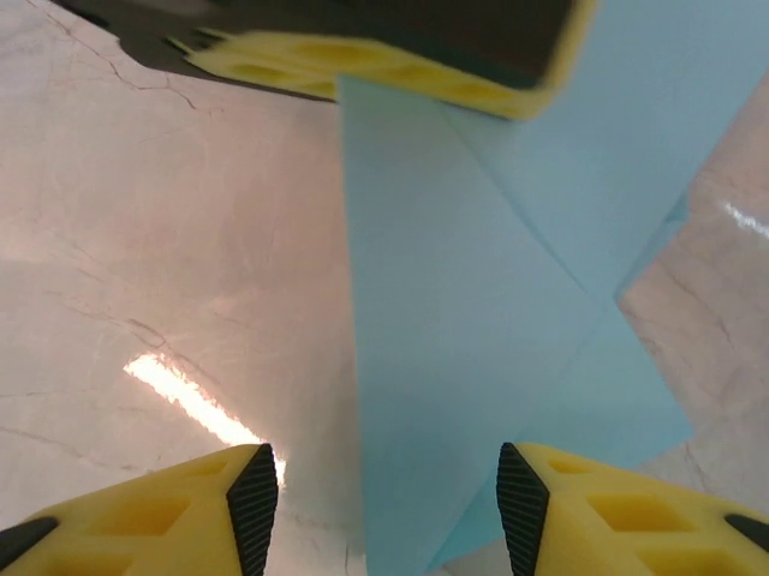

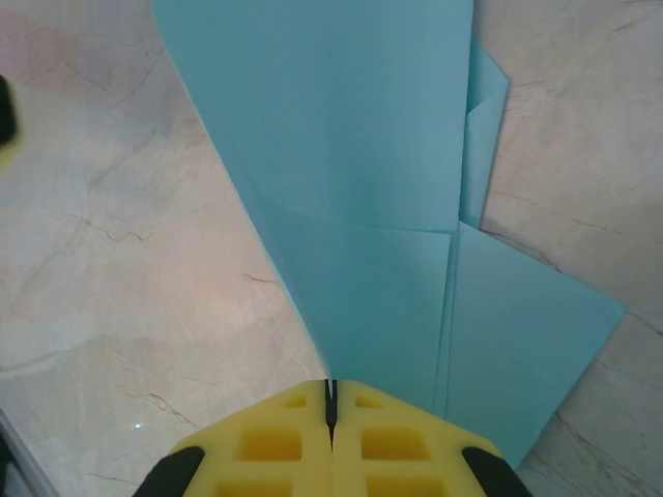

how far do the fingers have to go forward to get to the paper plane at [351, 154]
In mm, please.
around 44 millimeters
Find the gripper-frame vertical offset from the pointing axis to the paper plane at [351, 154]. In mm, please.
47 millimeters up
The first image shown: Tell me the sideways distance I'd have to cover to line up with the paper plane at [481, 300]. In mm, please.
24 millimeters to the right
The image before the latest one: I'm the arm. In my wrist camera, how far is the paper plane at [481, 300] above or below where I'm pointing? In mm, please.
17 millimeters up
